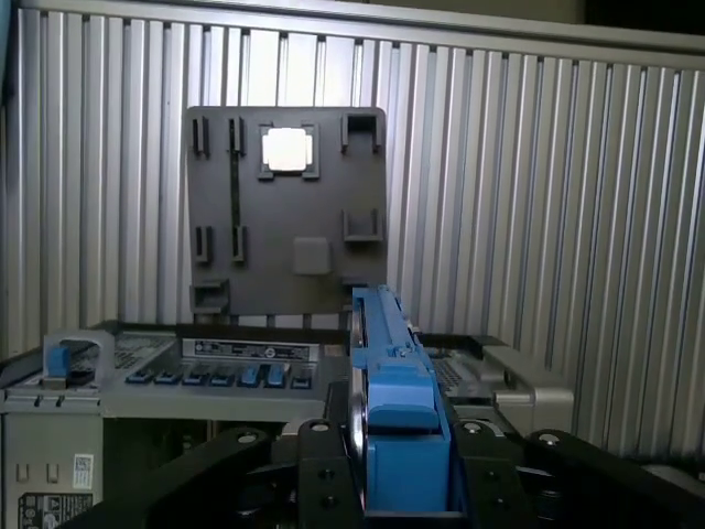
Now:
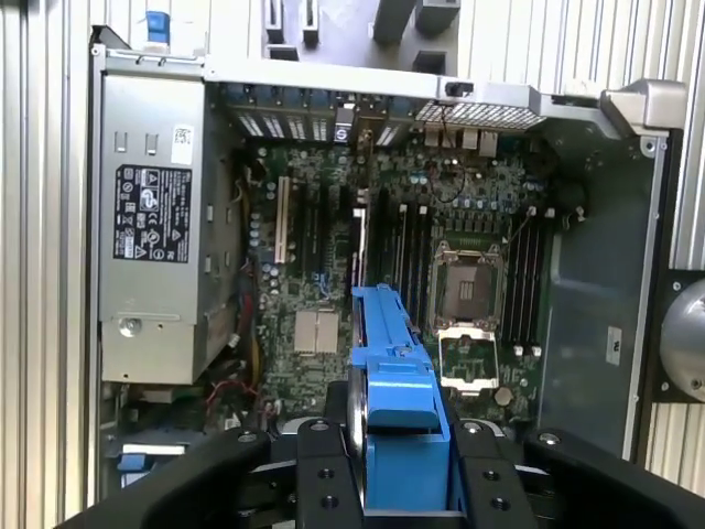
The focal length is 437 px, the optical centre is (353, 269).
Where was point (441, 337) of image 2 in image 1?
out of view
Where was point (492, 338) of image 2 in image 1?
out of view
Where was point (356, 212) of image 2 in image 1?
hidden
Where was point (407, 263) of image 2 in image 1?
hidden
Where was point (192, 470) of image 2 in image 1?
on the gripper
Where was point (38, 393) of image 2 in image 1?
out of view
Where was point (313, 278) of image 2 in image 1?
hidden
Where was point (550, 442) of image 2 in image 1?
on the gripper
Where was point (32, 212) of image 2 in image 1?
out of view
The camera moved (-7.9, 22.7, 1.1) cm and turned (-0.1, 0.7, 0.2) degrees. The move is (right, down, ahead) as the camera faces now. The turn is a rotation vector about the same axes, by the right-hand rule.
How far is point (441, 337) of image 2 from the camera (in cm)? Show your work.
Match in image 1: out of view, so can't triangulate
Depth by eye ≈ 45.6 cm
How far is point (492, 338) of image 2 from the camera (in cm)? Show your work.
Match in image 1: out of view, so can't triangulate
Depth by eye ≈ 46.2 cm
